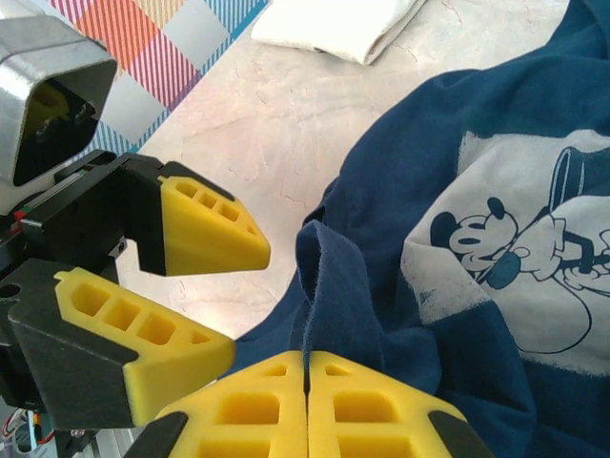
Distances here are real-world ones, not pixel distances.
Point x=77, y=90 lies at a distance from point x=591, y=392 of about 266 millimeters.
Checking point x=591, y=392 against point x=105, y=309, the farther from the camera turns out to be point x=591, y=392.
Seen from the camera, point x=322, y=117 lies at a depth of 408 millimeters.
